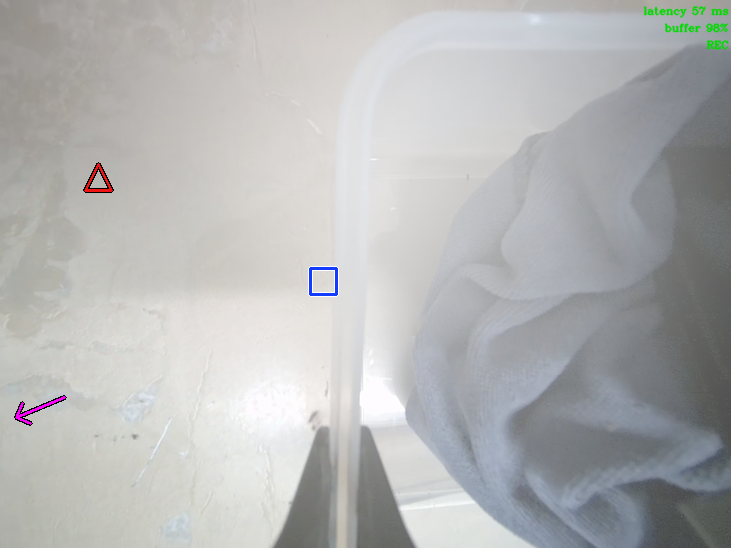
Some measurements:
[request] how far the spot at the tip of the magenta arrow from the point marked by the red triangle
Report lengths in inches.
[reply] 4.5 inches.
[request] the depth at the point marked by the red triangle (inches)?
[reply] 5.2 inches.
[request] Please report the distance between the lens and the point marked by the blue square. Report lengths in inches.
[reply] 6.3 inches.
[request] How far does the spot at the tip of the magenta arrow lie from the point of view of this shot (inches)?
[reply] 5.4 inches.
